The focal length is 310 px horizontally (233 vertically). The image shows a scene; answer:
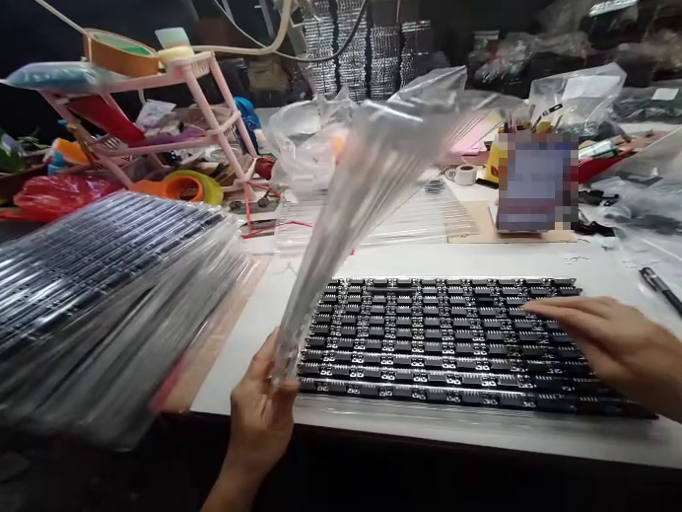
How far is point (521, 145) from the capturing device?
0.450m

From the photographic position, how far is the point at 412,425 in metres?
0.285

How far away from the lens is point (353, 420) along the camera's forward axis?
29.5 cm

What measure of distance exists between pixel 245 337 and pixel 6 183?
2.558ft

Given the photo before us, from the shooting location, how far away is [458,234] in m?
0.506

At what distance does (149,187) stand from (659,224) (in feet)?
2.971

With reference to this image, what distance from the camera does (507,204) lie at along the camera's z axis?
454mm

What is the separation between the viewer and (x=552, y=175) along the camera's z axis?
456mm

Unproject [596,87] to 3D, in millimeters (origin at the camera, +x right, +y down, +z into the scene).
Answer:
(526, -465, 632)

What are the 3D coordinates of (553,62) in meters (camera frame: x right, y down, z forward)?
(1.270, -1.537, 1.831)

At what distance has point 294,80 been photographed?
316.4 centimetres

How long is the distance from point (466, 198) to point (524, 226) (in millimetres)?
158

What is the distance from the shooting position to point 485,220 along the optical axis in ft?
1.711

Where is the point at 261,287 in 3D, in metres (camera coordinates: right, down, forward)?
(-0.115, 0.060, 0.443)

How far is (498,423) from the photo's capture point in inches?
10.77

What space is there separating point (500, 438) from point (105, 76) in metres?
0.802

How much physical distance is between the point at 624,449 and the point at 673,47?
315.7 cm

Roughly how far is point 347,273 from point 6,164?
0.905m
